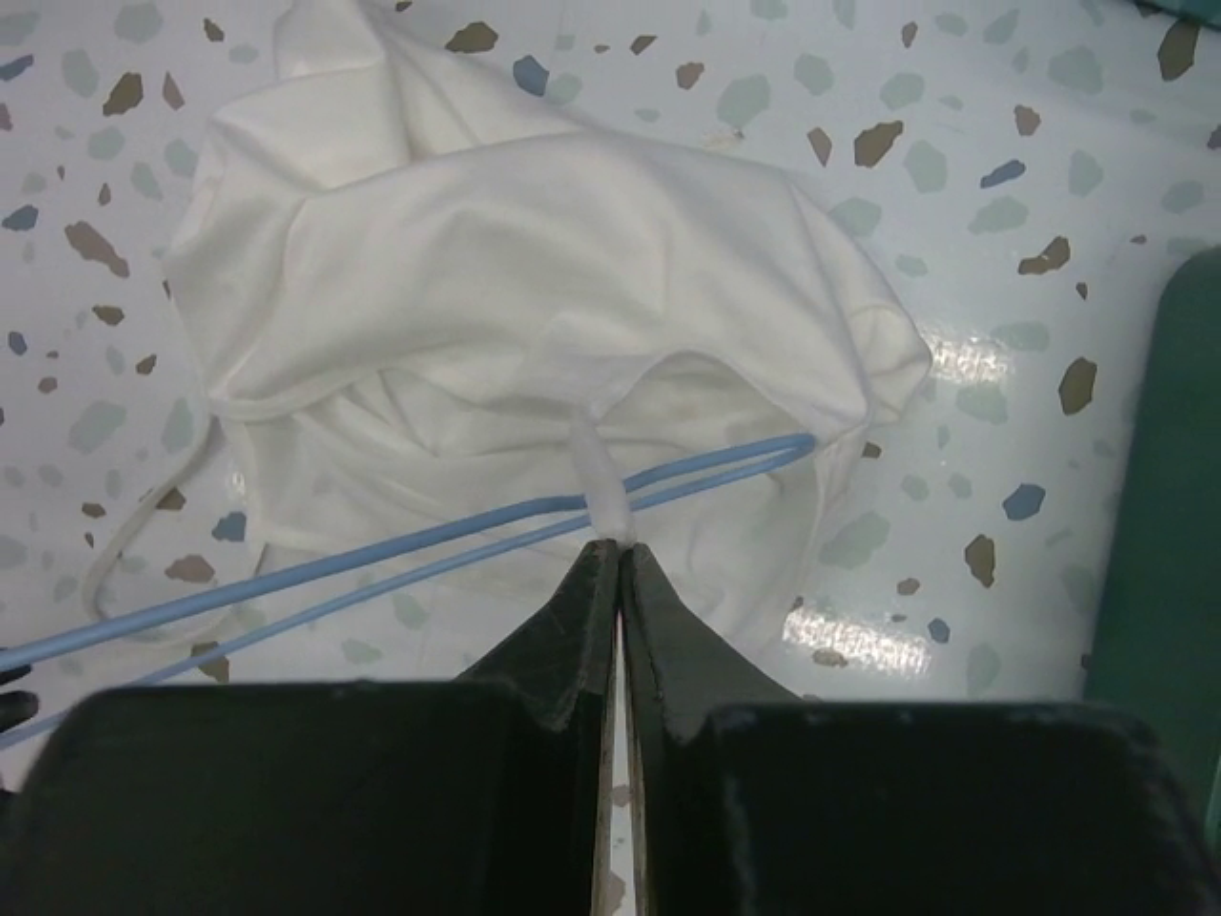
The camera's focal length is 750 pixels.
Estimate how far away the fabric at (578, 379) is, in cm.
25.9
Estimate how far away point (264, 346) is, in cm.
26.3
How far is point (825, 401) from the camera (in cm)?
23.7
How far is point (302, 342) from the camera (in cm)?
25.6
